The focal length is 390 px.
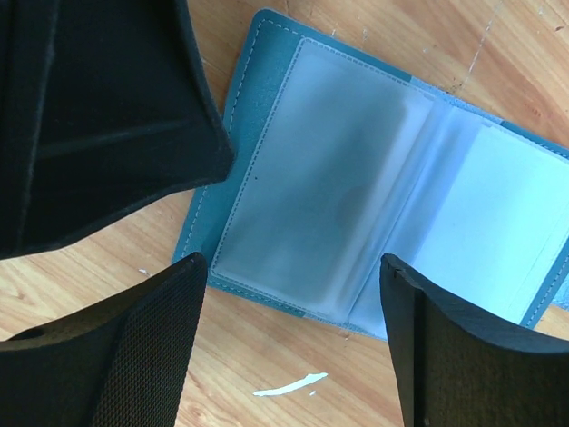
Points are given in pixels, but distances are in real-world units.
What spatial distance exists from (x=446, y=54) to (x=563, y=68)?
4.9cm

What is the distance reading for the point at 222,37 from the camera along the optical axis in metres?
0.14

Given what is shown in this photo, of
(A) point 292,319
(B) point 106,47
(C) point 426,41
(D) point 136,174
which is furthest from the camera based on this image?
(A) point 292,319

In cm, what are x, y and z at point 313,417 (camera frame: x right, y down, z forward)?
(1.4, 9.6, 18.3)

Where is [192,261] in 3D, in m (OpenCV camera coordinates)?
(-0.031, 0.016, 0.135)

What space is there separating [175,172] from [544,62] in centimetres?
14.5

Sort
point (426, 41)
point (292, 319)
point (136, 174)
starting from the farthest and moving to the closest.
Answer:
point (292, 319), point (426, 41), point (136, 174)

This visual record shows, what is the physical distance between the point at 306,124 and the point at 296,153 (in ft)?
0.04

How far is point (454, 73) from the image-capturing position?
0.14 metres

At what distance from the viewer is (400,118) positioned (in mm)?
141

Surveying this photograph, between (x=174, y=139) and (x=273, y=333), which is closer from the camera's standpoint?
(x=174, y=139)

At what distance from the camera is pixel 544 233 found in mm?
154

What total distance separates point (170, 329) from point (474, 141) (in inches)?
4.87

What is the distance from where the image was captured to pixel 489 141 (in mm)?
143

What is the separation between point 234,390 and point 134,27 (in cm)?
15.2

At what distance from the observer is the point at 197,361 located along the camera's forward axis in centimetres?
17.3

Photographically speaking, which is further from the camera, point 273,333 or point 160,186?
point 273,333

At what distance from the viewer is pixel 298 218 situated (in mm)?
152

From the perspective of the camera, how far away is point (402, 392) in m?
0.11

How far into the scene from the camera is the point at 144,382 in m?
0.10

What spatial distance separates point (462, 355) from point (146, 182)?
90 millimetres

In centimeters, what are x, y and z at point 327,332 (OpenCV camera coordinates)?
(1.9, 5.3, 17.2)

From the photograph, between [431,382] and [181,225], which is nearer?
[431,382]
